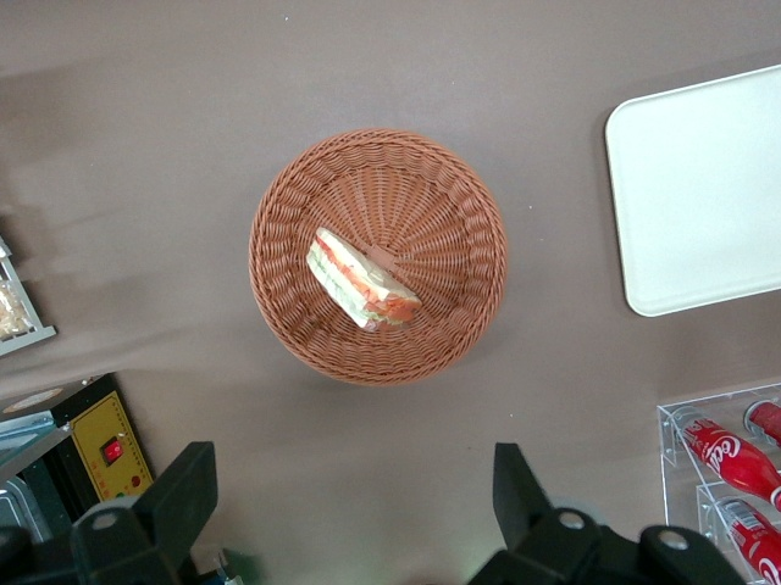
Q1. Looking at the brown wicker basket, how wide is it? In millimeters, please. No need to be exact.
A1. 287 millimetres

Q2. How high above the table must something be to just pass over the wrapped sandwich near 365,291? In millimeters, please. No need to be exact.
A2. 130 millimetres

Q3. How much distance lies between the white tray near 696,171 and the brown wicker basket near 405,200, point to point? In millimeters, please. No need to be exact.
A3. 352 millimetres

